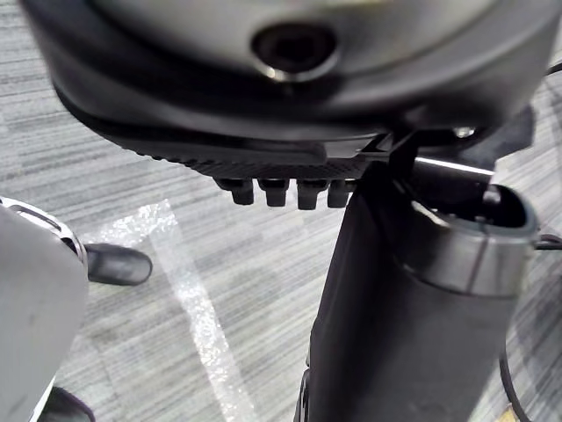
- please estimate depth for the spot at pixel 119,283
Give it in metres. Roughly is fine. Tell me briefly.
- 0.46 m.
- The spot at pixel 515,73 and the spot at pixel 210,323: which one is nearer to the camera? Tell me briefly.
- the spot at pixel 515,73
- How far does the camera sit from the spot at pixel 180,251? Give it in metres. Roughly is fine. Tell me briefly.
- 0.55 m, roughly.
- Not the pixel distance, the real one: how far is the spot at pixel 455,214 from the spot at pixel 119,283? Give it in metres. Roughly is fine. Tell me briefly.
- 0.54 m or so.
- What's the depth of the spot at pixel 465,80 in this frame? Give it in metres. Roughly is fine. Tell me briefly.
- Roughly 0.04 m.
